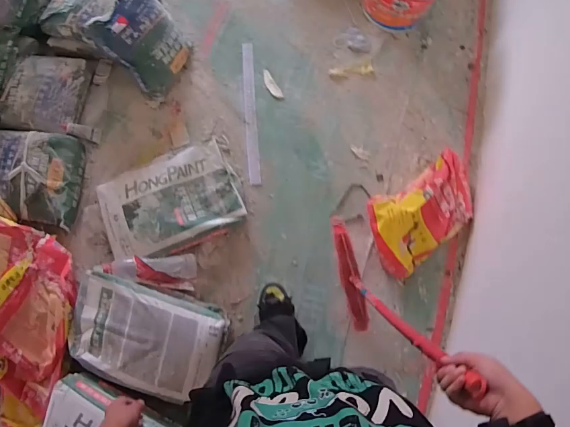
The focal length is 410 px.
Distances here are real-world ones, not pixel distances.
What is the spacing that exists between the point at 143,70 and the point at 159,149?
31.0 centimetres

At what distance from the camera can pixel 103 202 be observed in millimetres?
1378

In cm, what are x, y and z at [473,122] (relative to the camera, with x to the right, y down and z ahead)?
(80.9, -39.2, 161.4)

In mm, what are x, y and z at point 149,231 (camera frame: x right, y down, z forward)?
(-459, 64, 1337)

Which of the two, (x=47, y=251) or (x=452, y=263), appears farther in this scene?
(x=452, y=263)

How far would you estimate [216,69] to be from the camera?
5.337 feet

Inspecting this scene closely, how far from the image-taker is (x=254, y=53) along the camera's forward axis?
1.635 meters

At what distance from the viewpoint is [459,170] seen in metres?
1.484

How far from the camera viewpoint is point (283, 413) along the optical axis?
38.3cm

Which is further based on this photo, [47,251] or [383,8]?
[383,8]

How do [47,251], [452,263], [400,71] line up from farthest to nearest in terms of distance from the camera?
[400,71] > [452,263] > [47,251]

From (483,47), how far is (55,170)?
1.988 meters

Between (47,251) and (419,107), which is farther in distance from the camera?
(419,107)

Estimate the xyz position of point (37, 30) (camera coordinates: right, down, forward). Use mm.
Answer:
(-1157, -770, 1474)

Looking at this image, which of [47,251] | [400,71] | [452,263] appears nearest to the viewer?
[47,251]

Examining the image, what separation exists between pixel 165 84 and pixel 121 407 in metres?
1.240

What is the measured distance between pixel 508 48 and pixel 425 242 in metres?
0.950

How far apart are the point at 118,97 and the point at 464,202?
4.834 ft

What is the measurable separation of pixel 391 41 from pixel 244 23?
655 mm

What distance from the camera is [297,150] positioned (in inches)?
60.33

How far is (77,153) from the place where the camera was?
146.0 cm

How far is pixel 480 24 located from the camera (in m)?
1.761

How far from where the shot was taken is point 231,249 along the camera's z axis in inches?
56.42
